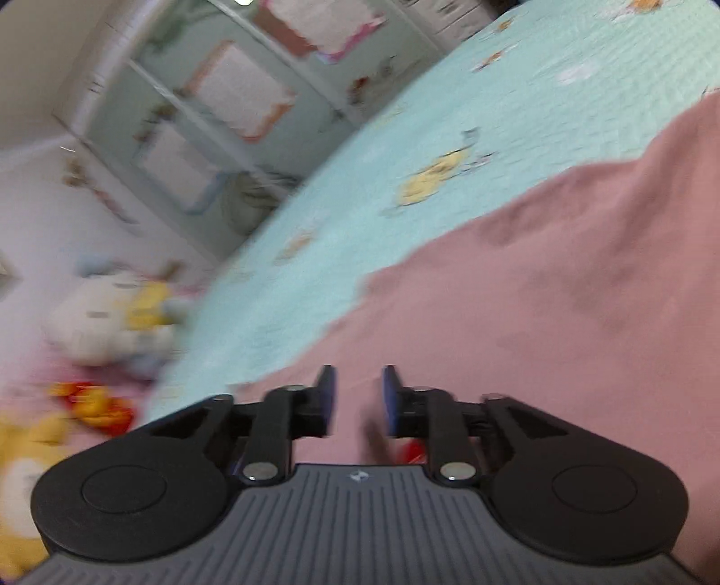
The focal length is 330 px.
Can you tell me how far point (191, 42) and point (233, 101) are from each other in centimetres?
55.5

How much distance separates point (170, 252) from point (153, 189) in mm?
640

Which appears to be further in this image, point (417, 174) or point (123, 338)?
point (123, 338)

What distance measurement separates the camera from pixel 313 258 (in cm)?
45.5

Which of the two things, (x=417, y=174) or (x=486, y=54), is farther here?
(x=486, y=54)

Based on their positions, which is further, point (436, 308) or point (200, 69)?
point (200, 69)

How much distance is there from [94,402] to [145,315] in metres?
0.39

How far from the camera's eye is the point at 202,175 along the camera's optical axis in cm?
205.8

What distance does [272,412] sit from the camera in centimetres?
8.4

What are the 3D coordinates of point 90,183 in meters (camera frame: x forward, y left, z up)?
(1.581, 1.795, 0.725)

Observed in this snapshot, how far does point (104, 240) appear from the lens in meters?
1.50

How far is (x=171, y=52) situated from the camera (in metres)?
1.50

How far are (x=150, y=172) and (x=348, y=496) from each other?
266.6 centimetres

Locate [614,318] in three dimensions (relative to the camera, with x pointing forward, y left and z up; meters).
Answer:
(0.094, -0.090, -0.009)

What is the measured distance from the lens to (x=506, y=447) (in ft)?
0.21

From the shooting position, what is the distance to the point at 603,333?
0.297 feet

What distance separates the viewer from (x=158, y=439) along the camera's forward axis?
6.1cm

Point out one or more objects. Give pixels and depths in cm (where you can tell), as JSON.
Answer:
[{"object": "mint bedspread", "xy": [338, 216]}, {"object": "plush toys", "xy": [112, 324], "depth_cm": 97.7}]
